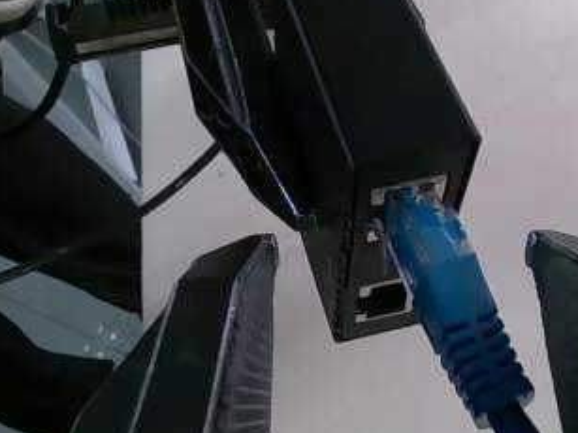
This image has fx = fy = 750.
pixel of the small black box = <364, 102>
